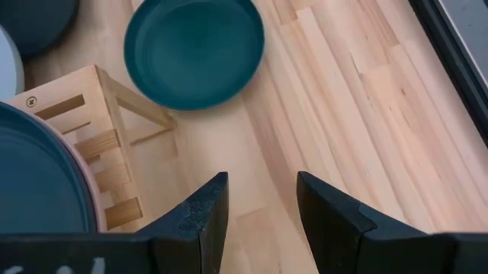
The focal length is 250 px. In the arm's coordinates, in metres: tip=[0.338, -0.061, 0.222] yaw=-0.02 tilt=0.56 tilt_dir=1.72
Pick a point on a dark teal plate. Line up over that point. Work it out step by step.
Dark teal plate: at (194, 46)
Where the gripper would land: (268, 185)
Error right in the picture ≈ -0.105 m
Error up in the picture ≈ 0.201 m
Picture right, in the arm's axes = (cos(yaw), sin(yaw)) = (cos(-0.02), sin(-0.02)) = (1.000, -0.020)
Picture up, in the arm's axes = (-sin(yaw), cos(yaw)) = (0.020, 1.000)
Move = error right * picture right + error up * picture up = -0.105 * (1.000, -0.020) + 0.201 * (0.020, 1.000) = (-0.101, 0.203) m
Goal = tip + move = (0.338, -0.061) + (-0.101, 0.203) = (0.237, 0.142) m
Length of the move = sqrt((-0.101)^2 + 0.203^2) = 0.227 m
Lined up before moving (within 0.02 m)? 0.227 >= 0.02, so no
